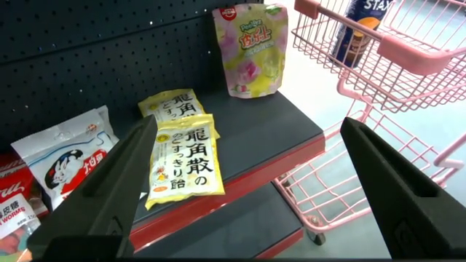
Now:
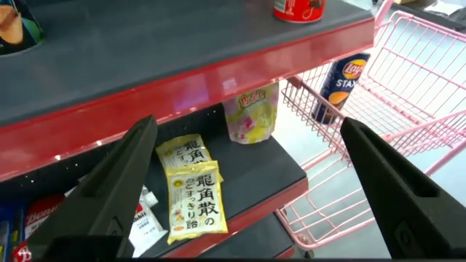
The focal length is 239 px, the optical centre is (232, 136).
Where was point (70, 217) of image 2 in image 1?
on the gripper
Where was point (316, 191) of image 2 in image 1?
[326, 170]
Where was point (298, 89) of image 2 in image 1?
[313, 21]
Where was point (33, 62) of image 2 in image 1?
out of view
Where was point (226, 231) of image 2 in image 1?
[222, 192]
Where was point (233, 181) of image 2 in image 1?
[231, 138]
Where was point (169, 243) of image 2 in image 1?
[147, 208]
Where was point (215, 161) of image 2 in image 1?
[210, 115]
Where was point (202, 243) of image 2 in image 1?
[192, 208]
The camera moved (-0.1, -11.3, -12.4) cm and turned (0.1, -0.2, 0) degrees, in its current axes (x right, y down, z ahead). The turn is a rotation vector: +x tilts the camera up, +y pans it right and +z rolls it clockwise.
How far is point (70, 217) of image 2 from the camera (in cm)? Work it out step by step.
Same point in image 1: it moves with the camera, so can't triangulate
Estimated depth: about 6.9 cm
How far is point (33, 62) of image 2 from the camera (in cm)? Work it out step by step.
Same point in image 1: out of view, so can't triangulate
Estimated depth: about 25.8 cm
